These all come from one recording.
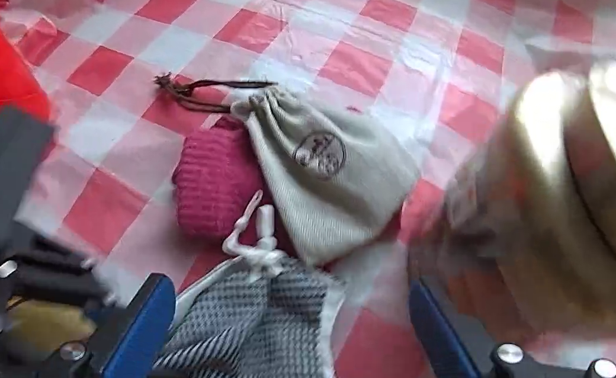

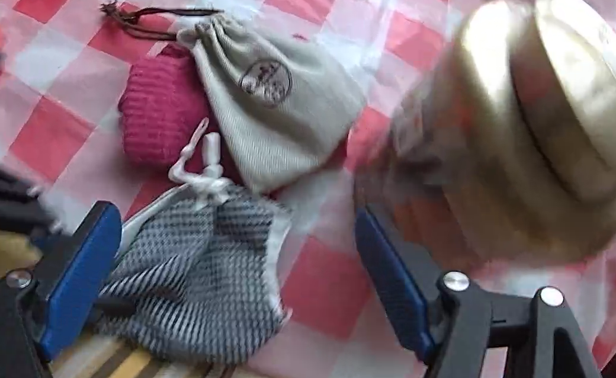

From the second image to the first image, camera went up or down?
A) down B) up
B
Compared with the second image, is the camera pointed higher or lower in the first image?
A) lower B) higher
B
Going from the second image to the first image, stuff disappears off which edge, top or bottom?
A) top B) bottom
B
